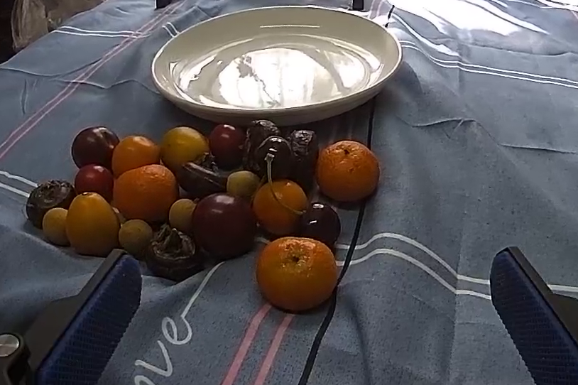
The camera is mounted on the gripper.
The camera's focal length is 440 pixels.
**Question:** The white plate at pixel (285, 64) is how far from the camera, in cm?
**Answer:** roughly 47.1 cm

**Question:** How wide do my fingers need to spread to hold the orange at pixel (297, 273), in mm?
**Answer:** roughly 42 mm

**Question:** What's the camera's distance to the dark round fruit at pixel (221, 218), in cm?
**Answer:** roughly 24.9 cm

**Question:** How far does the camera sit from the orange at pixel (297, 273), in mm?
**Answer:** roughly 216 mm

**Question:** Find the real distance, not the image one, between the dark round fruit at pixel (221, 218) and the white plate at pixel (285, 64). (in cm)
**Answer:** roughly 25.4 cm

